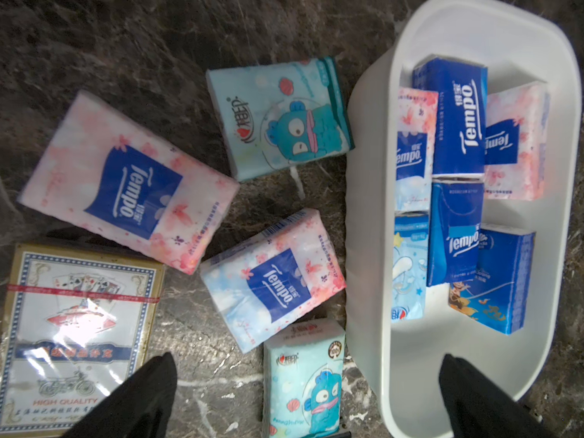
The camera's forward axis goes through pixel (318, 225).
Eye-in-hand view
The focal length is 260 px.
<question>Work out the vector from the gripper's fingertips to the teal cartoon pack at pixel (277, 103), giving x, y, z in cm along the camera axes x forward, y left, z up.</question>
<answer>[4.3, 1.9, 10.9]</answer>
<question>From the gripper's fingertips, what is the position of the marble, in cm? Axes: x forward, y left, z up.</question>
<answer>[4.0, 9.2, 13.5]</answer>
